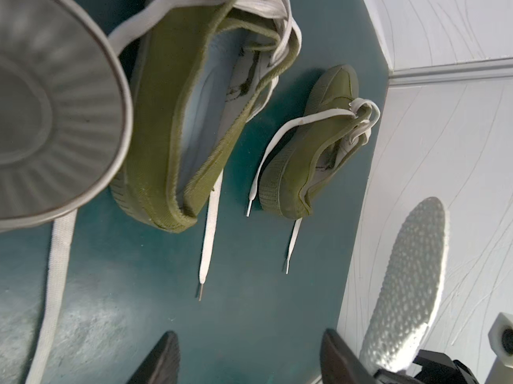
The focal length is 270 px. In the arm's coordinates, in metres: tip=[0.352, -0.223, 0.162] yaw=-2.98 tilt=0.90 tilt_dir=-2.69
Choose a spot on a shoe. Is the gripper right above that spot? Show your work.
Shoe: at (337, 122)
Spot straight below the gripper: (86, 242)
Gap right in the picture ≈ 0.260 m
Gap up in the picture ≈ 0.079 m
Picture right, in the arm's axes = (cos(yaw), sin(yaw)) = (cos(-2.98), sin(-2.98)) = (-0.987, -0.161)
Picture up, in the arm's axes = (-sin(yaw), cos(yaw)) = (0.161, -0.987)
Move = gap right · picture right + gap up · picture up = 0.260 · (-0.987, -0.161) + 0.079 · (0.161, -0.987) = (-0.244, -0.120) m
Target = tip + move = (0.352, -0.223) + (-0.244, -0.120) = (0.108, -0.343) m
Length of the move = √((-0.244)² + (-0.120)²) = 0.272 m
Lined up (within 0.02 m)? 0.272 ≥ 0.02, so no
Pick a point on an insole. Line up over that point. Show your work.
Insole: at (206, 109)
Spot straight below the gripper: (86, 242)
Gap right in the picture ≈ 0.109 m
Gap up in the picture ≈ 0.089 m
Picture right, in the arm's axes = (cos(yaw), sin(yaw)) = (cos(-2.98), sin(-2.98)) = (-0.987, -0.161)
Picture up, in the arm's axes = (-sin(yaw), cos(yaw)) = (0.161, -0.987)
Move = gap right · picture right + gap up · picture up = 0.109 · (-0.987, -0.161) + 0.089 · (0.161, -0.987) = (-0.093, -0.105) m
Target = tip + move = (0.352, -0.223) + (-0.093, -0.105) = (0.259, -0.328) m
Length of the move = √((-0.093)² + (-0.105)²) = 0.140 m
Lined up already (within 0.02 m)? 0.140 ≥ 0.02, so no
